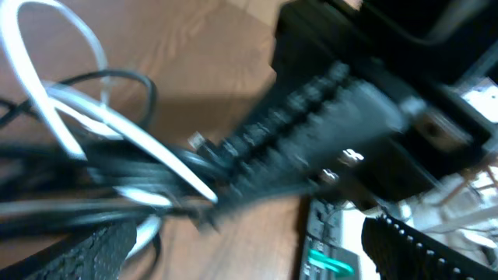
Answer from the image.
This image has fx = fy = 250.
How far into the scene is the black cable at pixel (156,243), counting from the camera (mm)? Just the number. 354
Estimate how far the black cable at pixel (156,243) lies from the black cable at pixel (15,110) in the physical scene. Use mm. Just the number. 295
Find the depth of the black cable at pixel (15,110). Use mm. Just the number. 379
